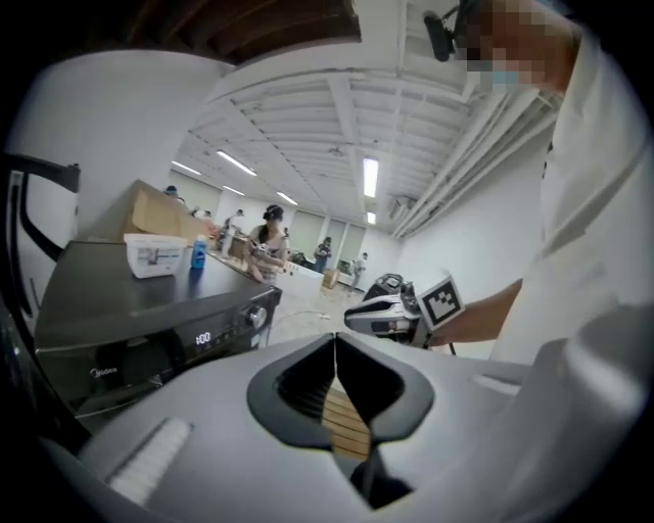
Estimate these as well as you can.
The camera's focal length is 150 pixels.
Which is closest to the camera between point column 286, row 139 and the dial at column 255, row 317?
That would be the dial at column 255, row 317.
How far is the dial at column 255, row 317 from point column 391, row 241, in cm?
Around 463.9 cm, point to point.
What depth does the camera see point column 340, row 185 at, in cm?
Approximately 346.8 cm.
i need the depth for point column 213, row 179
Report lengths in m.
The camera is 4.055 m from point column 213, row 179.
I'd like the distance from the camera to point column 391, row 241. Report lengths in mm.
4483 mm or so.
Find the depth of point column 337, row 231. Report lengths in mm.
It's roughly 5023 mm from the lens.
